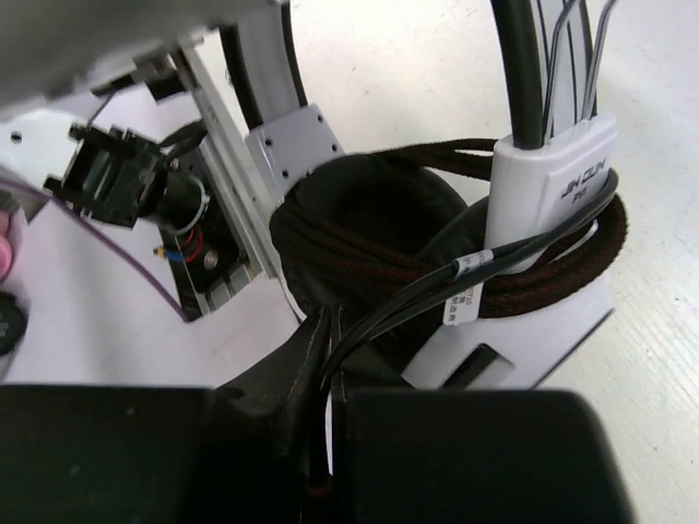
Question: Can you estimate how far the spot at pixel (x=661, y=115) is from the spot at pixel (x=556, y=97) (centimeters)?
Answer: 23.5 centimeters

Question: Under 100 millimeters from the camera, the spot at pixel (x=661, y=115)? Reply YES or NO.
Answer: NO

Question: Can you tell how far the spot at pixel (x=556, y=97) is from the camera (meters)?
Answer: 0.106 meters

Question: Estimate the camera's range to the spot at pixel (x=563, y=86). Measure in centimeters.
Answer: 10.5 centimeters

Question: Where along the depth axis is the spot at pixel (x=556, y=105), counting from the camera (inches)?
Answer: 4.2 inches

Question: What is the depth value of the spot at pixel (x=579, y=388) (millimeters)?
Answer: 265 millimeters

